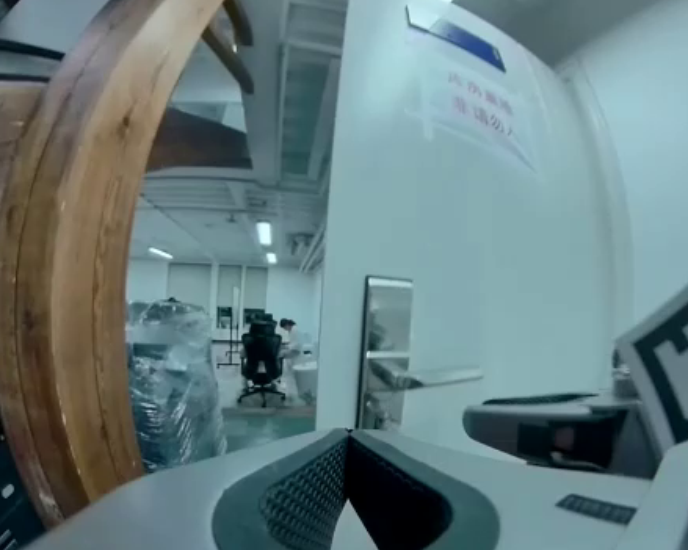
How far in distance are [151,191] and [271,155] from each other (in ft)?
5.767

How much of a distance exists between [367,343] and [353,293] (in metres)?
0.068

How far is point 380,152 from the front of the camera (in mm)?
337

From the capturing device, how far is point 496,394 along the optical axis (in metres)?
0.346

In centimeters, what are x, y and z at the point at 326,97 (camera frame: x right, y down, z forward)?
(-11.9, -126.1, 152.6)

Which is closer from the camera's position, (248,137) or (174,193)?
(248,137)

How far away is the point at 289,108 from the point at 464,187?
1.760 meters

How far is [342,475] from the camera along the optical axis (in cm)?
8.1

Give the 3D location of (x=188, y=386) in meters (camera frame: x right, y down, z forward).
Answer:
(-0.561, 0.380, 0.695)

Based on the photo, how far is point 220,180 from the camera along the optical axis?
2.297 metres

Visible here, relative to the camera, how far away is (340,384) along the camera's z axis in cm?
28.7

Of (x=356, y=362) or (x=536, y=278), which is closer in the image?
(x=356, y=362)

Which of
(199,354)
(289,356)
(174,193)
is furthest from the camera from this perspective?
(289,356)

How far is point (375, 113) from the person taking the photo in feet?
1.127

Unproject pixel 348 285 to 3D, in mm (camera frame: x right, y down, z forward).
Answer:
(6, 14, 305)

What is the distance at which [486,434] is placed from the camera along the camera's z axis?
0.413 feet

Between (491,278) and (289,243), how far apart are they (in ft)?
11.191

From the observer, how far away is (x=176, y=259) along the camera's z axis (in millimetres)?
3219

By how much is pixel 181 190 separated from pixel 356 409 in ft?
10.238

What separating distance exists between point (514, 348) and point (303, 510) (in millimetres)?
453

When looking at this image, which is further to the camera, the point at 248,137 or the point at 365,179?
the point at 248,137

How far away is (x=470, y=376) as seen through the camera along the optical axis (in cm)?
25.9

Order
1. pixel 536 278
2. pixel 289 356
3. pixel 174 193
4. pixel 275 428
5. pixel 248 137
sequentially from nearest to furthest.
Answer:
pixel 536 278 < pixel 248 137 < pixel 275 428 < pixel 174 193 < pixel 289 356
